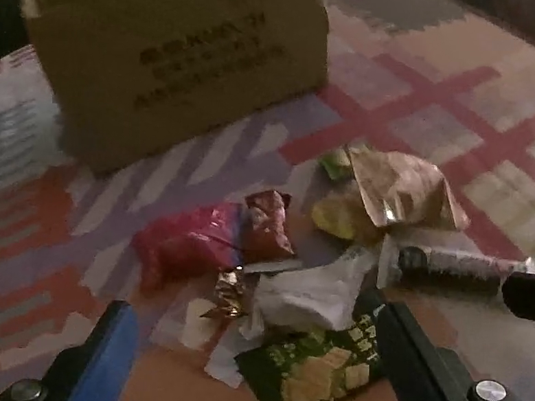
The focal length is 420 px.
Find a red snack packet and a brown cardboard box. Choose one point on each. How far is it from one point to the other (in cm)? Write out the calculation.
Red snack packet: at (198, 242), depth ≈ 24.5 cm
Brown cardboard box: at (159, 40), depth ≈ 28.5 cm
Difference across the image ≈ 14.4 cm
Depth difference = 28.5 - 24.5 = 4.0 cm
Total distance = sqrt(difference across the image^2 + depth difference^2) = sqrt(14.4^2 + 4.0^2) = 14.9 cm
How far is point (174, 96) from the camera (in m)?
0.323
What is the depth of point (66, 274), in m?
0.277
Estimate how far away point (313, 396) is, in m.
0.193
